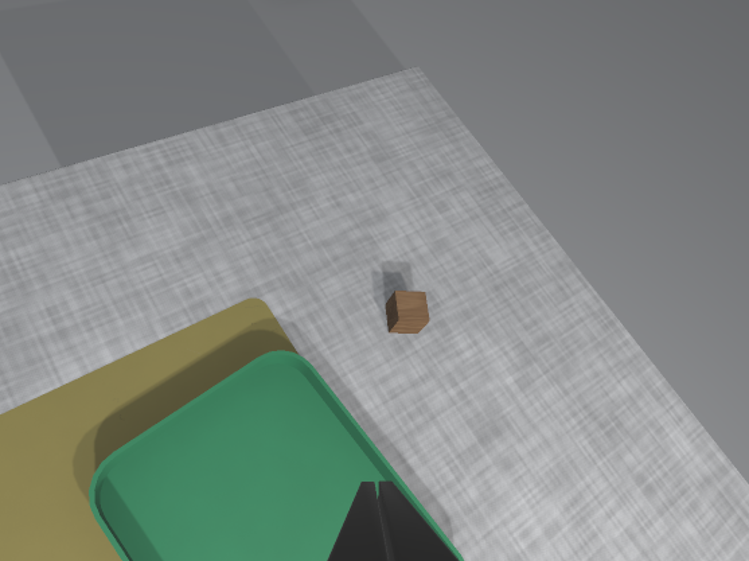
Align with the block: left or right? Reply in plain English. Answer: Right for the block.
left or right of the jaws: the tray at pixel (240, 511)
Reply in plain English. Answer: Left, no doubt.
Say whether the arm needs to shift left or right to align with the spot at pixel (659, 455). Reply in plain English. Answer: It's right for the spot at pixel (659, 455).
What advance is still needed to bring the fingertips level with the block (metres)? Round it. Reply in plain English. Answer: Roughly 0.26 metres ahead of the tips.
